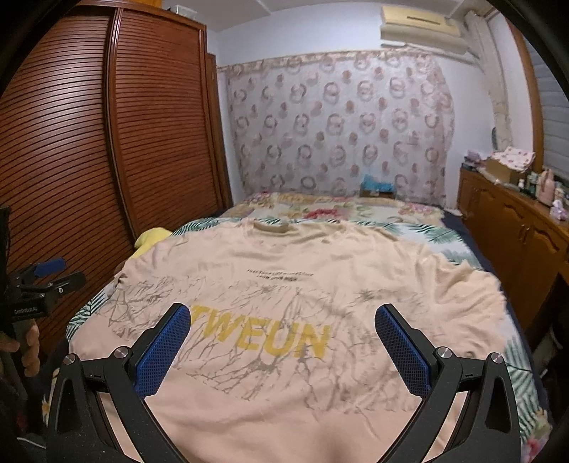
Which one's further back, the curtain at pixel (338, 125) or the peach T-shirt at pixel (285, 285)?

curtain

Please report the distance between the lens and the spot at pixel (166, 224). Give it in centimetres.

102.9

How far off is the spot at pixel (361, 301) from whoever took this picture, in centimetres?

25.2

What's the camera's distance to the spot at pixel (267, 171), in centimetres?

222.1

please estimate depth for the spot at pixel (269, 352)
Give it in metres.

0.206

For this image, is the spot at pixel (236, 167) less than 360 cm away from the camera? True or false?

true

